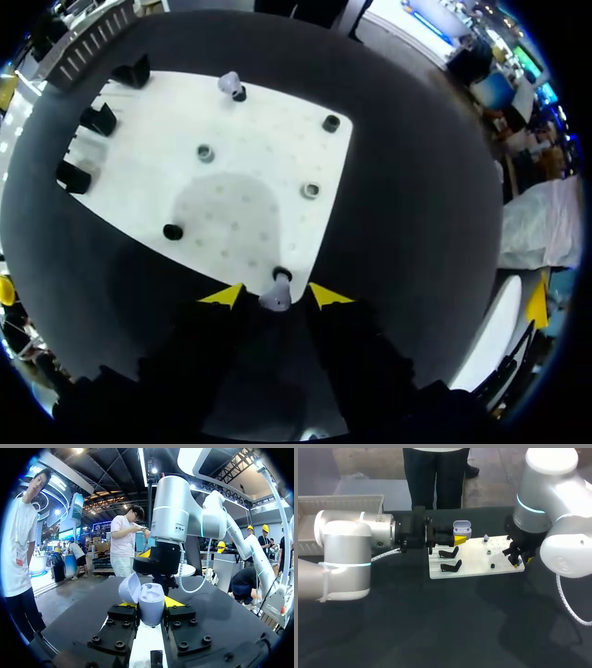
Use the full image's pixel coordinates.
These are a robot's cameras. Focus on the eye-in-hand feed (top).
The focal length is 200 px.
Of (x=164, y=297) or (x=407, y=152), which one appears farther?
(x=407, y=152)

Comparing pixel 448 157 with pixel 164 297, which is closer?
pixel 164 297

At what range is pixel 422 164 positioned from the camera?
0.163 m

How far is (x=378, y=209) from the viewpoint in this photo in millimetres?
151

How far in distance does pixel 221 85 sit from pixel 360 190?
0.133 m

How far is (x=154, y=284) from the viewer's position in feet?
0.401

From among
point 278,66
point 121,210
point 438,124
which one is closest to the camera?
point 121,210

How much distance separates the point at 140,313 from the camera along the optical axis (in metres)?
0.117

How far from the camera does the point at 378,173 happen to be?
6.08 inches

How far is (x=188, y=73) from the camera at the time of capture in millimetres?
139

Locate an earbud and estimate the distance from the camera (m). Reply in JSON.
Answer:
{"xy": [274, 297], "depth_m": 0.096}

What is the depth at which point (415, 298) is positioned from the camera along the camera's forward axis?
0.147 meters

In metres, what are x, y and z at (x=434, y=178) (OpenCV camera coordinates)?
(0.164, -0.041, 0.164)

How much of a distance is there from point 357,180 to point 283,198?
0.210ft

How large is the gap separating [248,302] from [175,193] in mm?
96

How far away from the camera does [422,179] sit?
0.528 feet

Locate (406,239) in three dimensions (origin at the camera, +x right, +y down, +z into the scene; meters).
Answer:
(0.110, 0.021, 0.152)

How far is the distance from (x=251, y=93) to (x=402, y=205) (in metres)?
0.166
